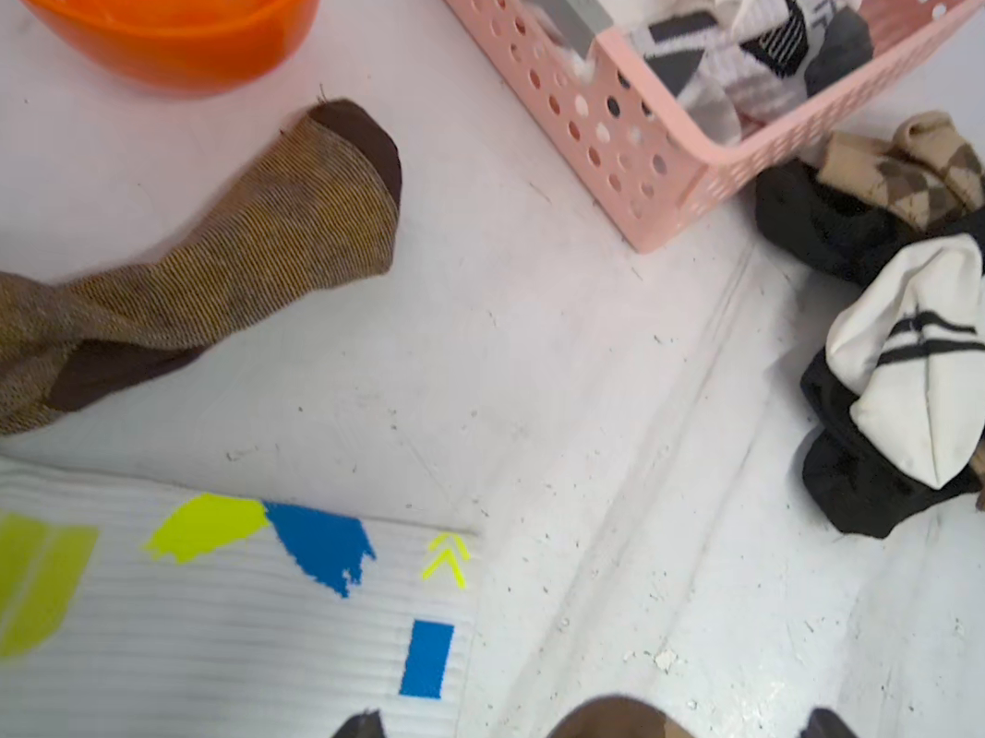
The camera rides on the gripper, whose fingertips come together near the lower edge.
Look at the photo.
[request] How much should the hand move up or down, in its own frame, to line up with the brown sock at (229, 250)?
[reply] Up 31 mm
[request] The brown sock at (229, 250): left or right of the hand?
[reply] Left
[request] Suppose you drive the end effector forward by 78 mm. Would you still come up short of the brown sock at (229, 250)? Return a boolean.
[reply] True
